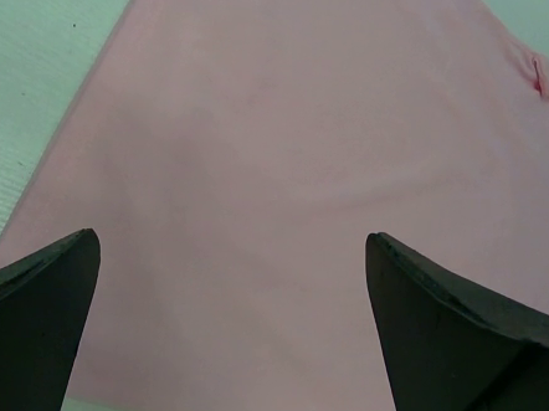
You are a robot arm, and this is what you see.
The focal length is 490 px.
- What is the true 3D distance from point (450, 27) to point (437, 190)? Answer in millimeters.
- roughly 160 millimeters
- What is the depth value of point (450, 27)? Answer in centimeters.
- Estimated at 45.3 centimeters.
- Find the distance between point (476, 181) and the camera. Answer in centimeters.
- Close to 44.5 centimeters.
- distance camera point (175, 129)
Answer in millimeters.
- Roughly 283 millimeters.
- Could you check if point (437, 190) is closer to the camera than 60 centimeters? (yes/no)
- Yes
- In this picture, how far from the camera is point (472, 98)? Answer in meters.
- 0.459 meters or so.
